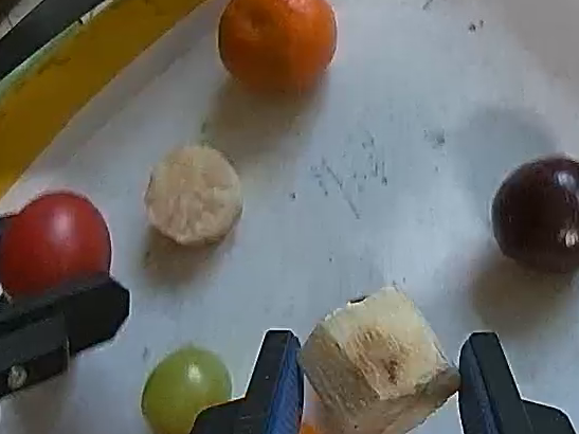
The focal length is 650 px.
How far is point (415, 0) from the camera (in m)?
0.207
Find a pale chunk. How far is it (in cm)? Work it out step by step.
Location: (377, 368)
Opposite edges: (323, 401), (434, 333)
Size in the image = sqrt((434 - 323)**2 + (401 - 333)**2) = 130 px
Real size ~ 2.3 cm
Distance from the camera = focal length * real size / size in the image = 650 * 2.3 / 130 = 11.5 cm
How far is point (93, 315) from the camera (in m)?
0.143
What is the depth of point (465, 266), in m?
0.174
